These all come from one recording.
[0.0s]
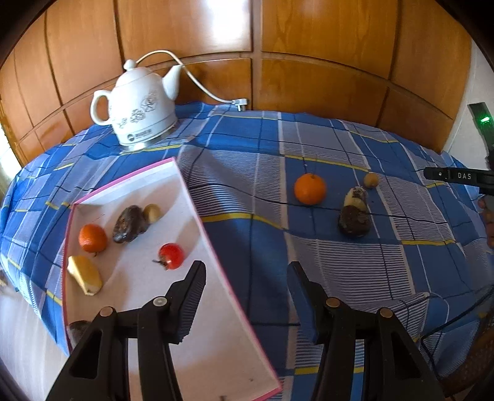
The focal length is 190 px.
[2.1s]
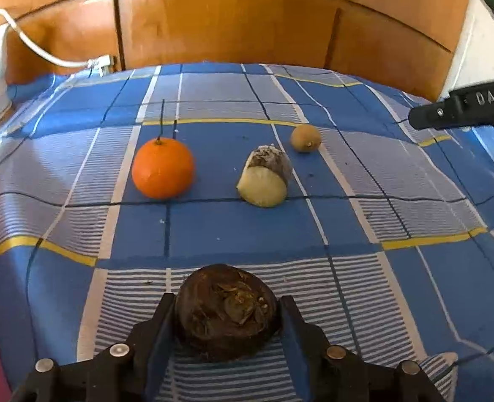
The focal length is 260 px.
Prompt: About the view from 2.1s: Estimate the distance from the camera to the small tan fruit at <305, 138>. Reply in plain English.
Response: It's 22.0 centimetres away.

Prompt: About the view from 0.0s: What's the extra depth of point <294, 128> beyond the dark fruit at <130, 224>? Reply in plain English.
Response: Point <294, 128> is 19.8 centimetres farther back.

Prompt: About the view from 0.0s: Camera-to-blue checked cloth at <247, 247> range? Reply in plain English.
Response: Approximately 18.4 centimetres.

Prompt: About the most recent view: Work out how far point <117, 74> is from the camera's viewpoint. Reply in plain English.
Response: Roughly 34.9 centimetres from the viewpoint.

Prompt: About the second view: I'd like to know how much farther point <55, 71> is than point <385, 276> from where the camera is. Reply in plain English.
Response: It's 20.0 centimetres deeper.

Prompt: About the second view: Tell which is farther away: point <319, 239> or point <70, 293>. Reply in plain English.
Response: It would be point <319, 239>.

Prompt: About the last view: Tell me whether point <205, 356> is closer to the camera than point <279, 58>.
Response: Yes.

